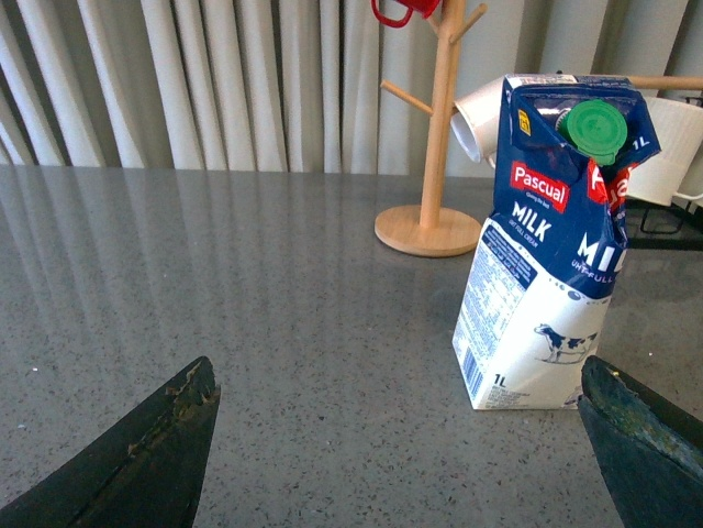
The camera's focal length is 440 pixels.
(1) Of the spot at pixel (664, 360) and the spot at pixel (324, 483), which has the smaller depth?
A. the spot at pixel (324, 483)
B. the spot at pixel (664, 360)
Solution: A. the spot at pixel (324, 483)
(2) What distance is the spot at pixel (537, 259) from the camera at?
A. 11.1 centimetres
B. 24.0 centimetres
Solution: B. 24.0 centimetres
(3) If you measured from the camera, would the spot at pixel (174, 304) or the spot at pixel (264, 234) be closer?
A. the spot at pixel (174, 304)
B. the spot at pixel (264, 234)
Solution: A. the spot at pixel (174, 304)
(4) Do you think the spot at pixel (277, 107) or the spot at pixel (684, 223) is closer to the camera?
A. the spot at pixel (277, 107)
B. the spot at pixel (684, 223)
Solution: B. the spot at pixel (684, 223)
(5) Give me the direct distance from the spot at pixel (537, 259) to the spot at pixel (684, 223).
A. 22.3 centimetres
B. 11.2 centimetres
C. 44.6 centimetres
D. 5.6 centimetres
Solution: C. 44.6 centimetres
